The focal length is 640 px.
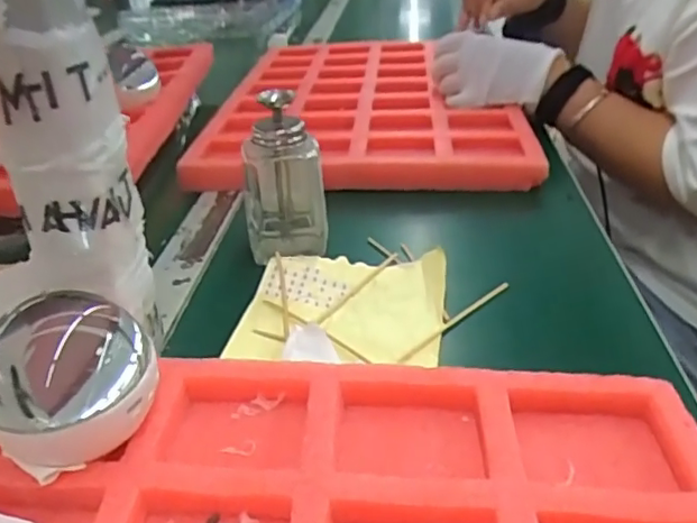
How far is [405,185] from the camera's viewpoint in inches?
22.70

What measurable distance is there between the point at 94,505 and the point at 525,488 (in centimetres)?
18.0

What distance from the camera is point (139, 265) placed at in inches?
13.55

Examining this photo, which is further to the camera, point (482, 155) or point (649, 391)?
point (482, 155)

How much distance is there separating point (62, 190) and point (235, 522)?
171 mm

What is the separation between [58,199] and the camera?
0.299 m

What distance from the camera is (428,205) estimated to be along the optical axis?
0.572 metres

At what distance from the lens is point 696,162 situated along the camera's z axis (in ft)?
1.906

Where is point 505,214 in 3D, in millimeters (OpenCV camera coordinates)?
(136, -40, 565)

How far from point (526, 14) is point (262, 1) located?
0.647 meters

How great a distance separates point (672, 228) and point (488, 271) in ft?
0.847

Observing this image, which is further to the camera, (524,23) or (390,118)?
(524,23)

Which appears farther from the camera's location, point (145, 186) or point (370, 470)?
point (145, 186)

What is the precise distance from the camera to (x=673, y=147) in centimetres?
61.7

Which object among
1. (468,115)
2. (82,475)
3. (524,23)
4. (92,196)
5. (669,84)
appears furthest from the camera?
(524,23)

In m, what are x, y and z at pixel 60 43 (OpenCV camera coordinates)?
(-0.124, -0.094, 0.267)

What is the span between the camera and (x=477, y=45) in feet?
2.302

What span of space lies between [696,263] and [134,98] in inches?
24.91

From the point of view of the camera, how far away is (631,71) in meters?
0.656

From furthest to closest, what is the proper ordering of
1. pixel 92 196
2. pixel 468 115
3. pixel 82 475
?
1. pixel 468 115
2. pixel 92 196
3. pixel 82 475

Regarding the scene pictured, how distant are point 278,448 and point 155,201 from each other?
43.8 cm

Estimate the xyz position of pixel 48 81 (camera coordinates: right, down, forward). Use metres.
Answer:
(-0.130, -0.078, 0.271)

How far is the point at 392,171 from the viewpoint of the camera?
1.864 feet
